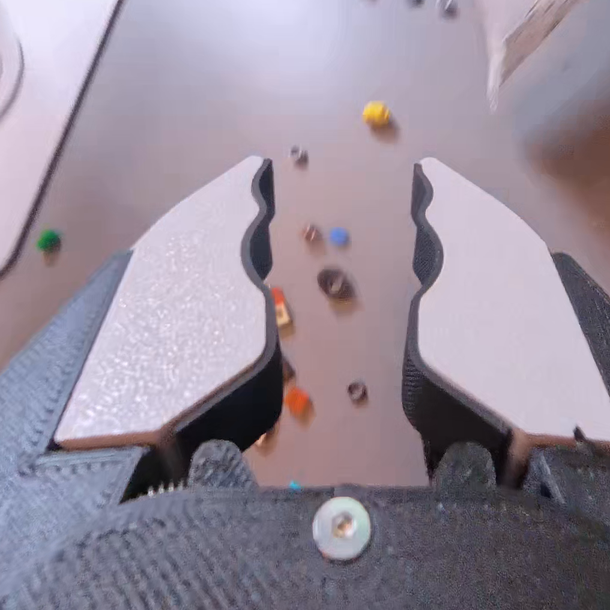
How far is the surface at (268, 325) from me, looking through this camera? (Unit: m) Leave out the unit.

0.081

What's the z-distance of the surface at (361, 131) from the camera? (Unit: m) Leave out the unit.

0.217

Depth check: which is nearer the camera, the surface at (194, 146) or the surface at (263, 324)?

surface at (263, 324)

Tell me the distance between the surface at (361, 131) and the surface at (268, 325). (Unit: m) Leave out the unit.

0.165

